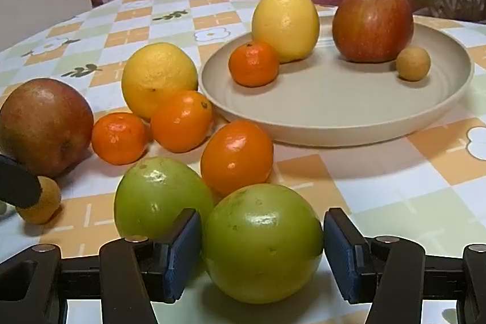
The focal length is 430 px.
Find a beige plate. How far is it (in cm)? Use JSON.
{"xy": [325, 100], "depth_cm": 29.6}
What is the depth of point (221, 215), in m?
0.140
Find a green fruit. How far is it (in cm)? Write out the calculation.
Location: (264, 234)
Endpoints: (207, 271), (316, 217)
Apparent size = √((316 - 207)² + (271 - 217)²) = 122 px
True size ≈ 4.1 cm
Depth = focal length · true size / apparent size = 430 · 4.1 / 122 = 14.5 cm
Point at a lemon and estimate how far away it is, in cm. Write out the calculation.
Location: (286, 22)
Endpoints: (261, 0), (315, 46)
Apparent size = √((315 - 261)² + (46 - 0)²) = 71 px
True size ≈ 5.8 cm
Depth = focal length · true size / apparent size = 430 · 5.8 / 71 = 35.1 cm
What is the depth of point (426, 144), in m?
0.243
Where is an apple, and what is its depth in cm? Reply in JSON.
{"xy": [372, 22], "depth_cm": 30.9}
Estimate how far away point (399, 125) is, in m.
0.221
